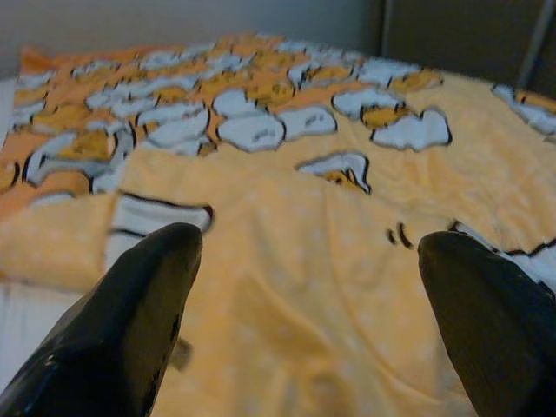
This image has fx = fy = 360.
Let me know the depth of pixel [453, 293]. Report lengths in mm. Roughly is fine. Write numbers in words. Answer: eighty-four millimetres
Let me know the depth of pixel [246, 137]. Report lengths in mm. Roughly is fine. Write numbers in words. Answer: five hundred forty-six millimetres
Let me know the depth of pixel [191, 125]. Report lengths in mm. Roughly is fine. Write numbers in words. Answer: six hundred eight millimetres
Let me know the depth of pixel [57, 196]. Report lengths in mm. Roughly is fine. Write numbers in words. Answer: four hundred forty-one millimetres
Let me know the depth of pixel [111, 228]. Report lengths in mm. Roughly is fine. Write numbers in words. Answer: three hundred twenty-two millimetres
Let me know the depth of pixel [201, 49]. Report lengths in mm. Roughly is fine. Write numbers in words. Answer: one thousand one hundred eighteen millimetres
